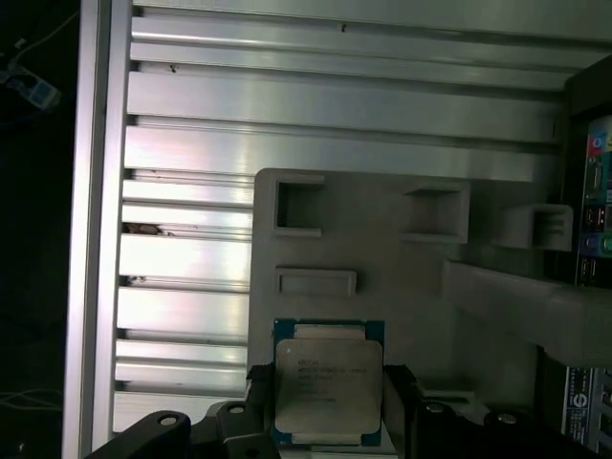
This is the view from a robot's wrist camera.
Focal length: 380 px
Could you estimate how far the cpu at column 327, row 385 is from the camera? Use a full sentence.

The cpu at column 327, row 385 has a depth from the camera of 146 millimetres.

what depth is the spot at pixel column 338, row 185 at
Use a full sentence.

The camera is separated from the spot at pixel column 338, row 185 by 274 millimetres.

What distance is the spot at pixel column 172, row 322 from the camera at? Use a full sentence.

Measured from the camera, the spot at pixel column 172, row 322 is 281 millimetres away.

